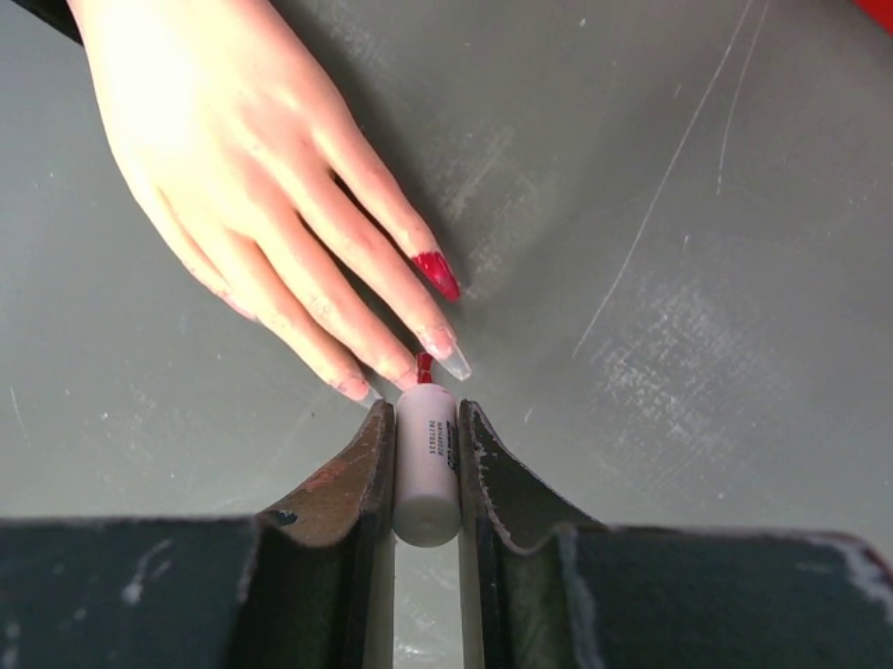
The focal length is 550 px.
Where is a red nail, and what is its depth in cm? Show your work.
Pixel: (433, 264)
Edge pixels: (424, 254), (460, 295)
Size in pixels = sqrt((460 - 424)^2 + (295 - 254)^2) = 55 px
Physical size: about 1.9 cm
Depth = focal length * physical size / size in pixels = 550 * 1.9 / 55 = 19.0 cm
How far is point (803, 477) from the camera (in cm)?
19.6
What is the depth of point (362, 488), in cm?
8.8
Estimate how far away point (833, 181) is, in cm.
16.9
